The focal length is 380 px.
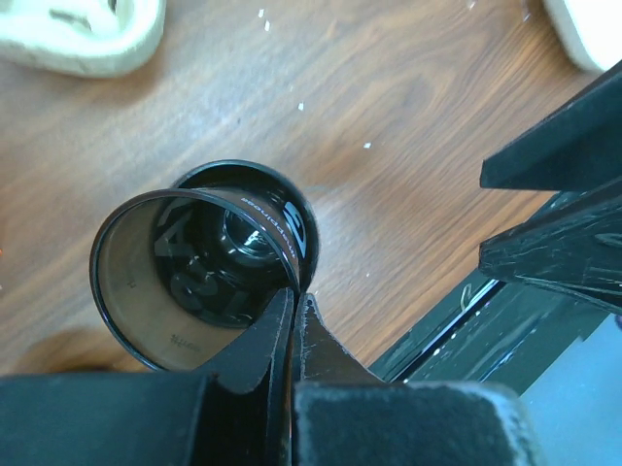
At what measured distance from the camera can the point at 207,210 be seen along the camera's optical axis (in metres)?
0.198

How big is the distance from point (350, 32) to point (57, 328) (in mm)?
316

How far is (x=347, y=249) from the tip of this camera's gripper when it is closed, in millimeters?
182

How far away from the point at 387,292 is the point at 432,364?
0.297ft

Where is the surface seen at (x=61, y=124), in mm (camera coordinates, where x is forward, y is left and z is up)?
(252, 172, 75)

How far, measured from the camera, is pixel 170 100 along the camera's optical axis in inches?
10.69

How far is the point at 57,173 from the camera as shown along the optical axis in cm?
25.4

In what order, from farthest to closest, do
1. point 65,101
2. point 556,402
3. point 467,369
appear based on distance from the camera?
point 556,402, point 467,369, point 65,101

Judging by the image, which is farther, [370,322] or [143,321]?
[370,322]

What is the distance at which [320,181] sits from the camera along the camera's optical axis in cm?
31.2

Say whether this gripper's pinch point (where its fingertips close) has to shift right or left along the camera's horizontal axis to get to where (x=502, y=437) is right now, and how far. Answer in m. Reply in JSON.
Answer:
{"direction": "right", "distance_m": 0.023}

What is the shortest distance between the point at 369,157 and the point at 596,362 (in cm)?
36.3

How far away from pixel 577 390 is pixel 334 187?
0.370 metres

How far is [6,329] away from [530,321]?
0.457 m

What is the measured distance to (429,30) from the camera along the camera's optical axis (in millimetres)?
330

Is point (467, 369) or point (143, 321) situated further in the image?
point (467, 369)

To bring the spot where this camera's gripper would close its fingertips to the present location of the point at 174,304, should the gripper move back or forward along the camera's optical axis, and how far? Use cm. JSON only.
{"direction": "forward", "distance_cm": 3.1}

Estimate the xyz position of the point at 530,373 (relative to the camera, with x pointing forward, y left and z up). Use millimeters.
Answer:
(399, -227, -146)

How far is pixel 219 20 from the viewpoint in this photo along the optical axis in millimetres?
276

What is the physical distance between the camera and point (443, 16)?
0.333m

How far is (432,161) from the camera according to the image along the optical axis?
344mm

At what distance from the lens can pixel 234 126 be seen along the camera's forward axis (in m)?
0.287

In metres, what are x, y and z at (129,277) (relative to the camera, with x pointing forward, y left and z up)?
(0.164, 0.082, -0.018)

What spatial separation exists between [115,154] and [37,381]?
26.8 centimetres

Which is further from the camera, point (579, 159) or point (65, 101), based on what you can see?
point (65, 101)

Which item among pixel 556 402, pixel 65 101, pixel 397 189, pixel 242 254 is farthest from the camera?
pixel 556 402

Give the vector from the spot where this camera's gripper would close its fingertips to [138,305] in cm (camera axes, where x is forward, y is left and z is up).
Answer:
(1.9, 7.1, -0.6)
